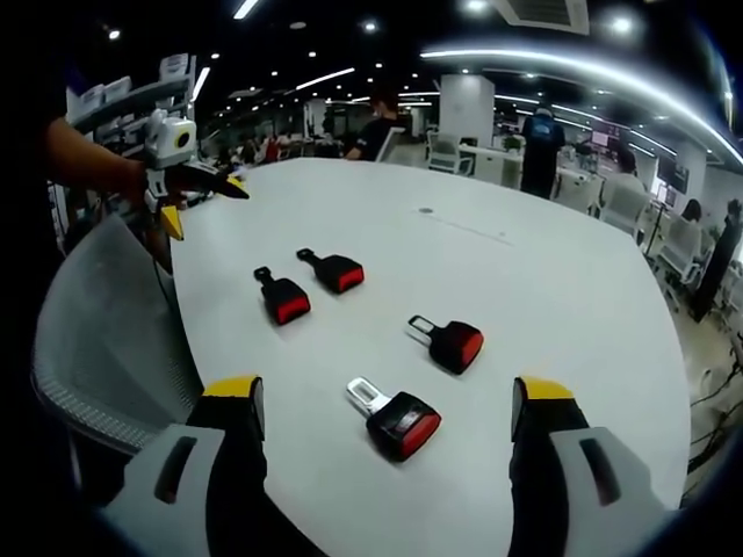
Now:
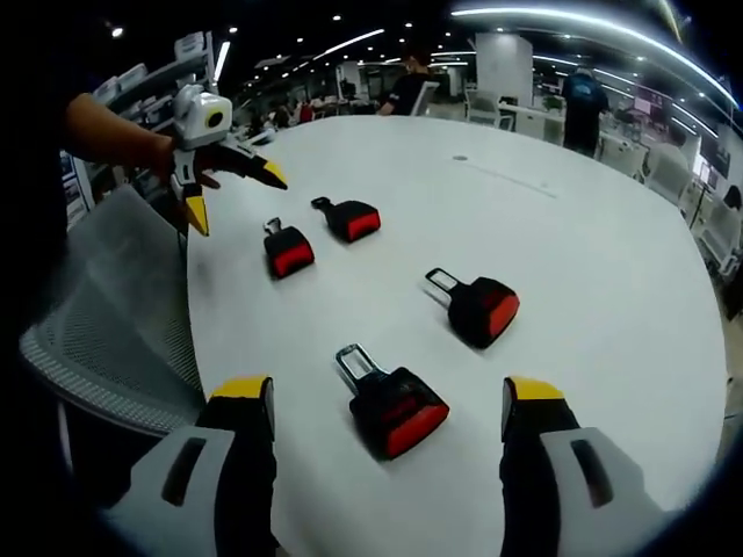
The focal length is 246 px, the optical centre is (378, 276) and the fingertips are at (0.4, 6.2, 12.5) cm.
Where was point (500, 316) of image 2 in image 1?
[470, 349]
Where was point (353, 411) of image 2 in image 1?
[368, 427]
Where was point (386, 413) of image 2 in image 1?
[394, 426]
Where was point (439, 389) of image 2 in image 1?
[429, 406]
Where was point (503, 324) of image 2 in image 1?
[472, 355]
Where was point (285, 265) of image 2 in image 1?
[285, 313]
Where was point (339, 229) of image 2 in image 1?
[330, 282]
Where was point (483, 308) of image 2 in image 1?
[456, 344]
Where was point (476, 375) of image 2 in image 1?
[456, 394]
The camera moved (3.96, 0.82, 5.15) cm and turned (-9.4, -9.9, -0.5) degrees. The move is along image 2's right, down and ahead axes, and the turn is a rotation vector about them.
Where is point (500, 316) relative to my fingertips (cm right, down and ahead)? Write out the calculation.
Match in image 1: (470, 349)
Lens distortion: too large to triangulate
Depth ≈ 16.8 cm
Right of the camera ≈ 9.3 cm
Down from the camera ≈ 3.0 cm
From the fingertips = (right, down, depth) − fingertips = (9.3, 3.0, 16.8) − (0.4, 6.2, 12.5) = (8.9, -3.2, 4.3) cm
Between the fingers? no
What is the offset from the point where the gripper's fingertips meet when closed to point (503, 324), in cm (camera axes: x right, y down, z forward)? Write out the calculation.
Match in image 1: (472, 355)
Lens distortion: too large to triangulate
Depth ≈ 17.0 cm
Right of the camera ≈ 9.7 cm
Down from the camera ≈ 3.7 cm
From the fingertips = (right, down, depth) − fingertips = (9.7, 3.7, 17.0) − (0.4, 6.2, 12.5) = (9.3, -2.5, 4.5) cm
Between the fingers? no
